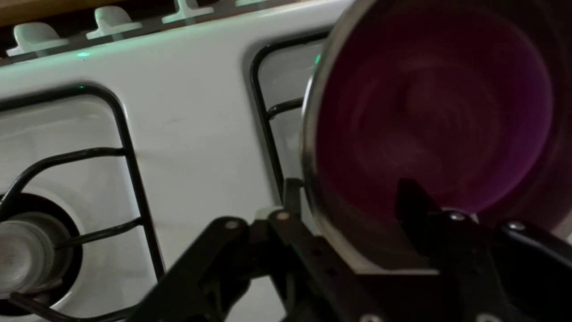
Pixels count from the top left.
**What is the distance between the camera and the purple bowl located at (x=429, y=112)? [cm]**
Roughly 22 centimeters from the viewpoint.

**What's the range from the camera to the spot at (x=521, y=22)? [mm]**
I'd say 180 millimeters.

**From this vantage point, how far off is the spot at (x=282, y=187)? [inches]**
About 11 inches.

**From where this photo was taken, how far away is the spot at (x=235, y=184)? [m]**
I'd say 0.27 meters.

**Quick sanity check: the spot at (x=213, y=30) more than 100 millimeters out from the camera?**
yes

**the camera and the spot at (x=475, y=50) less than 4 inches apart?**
no

